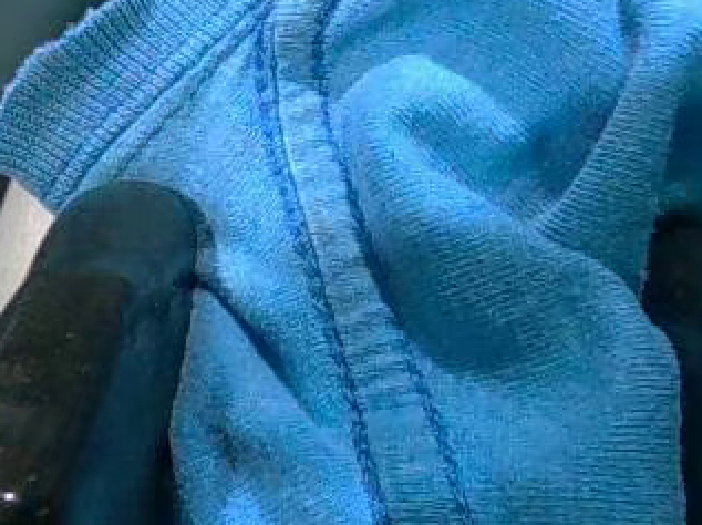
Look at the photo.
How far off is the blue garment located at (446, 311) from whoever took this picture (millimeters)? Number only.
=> 84
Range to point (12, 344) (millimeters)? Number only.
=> 67
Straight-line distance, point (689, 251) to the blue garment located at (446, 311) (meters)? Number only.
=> 0.023
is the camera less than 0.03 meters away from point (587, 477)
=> No
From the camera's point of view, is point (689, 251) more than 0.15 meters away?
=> No
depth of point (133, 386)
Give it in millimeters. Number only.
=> 76
